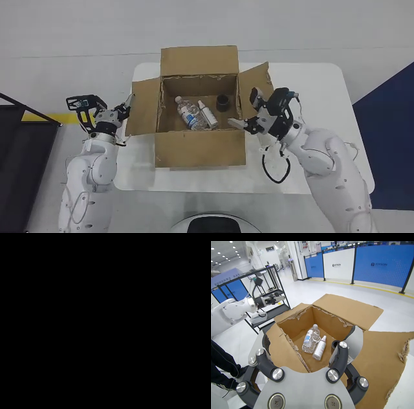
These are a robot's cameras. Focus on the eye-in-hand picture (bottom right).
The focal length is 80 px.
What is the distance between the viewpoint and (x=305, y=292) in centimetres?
285.7

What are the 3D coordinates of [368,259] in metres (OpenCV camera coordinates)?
(1.728, -1.771, 1.889)

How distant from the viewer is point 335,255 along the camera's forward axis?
8.389 ft

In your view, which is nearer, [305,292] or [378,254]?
[378,254]

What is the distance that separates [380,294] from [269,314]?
2.681 m

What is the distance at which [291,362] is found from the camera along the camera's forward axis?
23.3cm

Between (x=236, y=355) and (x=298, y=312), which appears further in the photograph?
(x=236, y=355)

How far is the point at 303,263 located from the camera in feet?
12.675

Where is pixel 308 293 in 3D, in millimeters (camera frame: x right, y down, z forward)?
(37, -1086, 2741)

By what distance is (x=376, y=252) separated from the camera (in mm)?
1658

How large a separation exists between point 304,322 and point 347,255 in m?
3.116

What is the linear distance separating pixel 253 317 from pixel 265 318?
0.634 feet

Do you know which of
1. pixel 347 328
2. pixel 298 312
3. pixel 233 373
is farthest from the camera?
pixel 233 373

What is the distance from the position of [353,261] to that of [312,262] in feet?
6.594

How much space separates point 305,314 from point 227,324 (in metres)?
0.371

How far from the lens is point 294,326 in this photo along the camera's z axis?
1.452 feet

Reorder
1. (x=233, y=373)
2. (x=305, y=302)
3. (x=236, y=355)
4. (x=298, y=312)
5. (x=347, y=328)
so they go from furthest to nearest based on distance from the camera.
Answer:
(x=305, y=302) → (x=236, y=355) → (x=233, y=373) → (x=298, y=312) → (x=347, y=328)

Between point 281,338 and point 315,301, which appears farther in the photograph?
point 315,301

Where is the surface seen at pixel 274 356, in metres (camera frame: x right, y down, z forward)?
(-0.117, 0.118, 0.271)

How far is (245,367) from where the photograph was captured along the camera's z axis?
1.108m

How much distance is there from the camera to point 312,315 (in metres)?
0.484

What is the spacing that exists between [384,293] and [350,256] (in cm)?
153.3

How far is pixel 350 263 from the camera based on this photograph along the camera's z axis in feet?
7.620
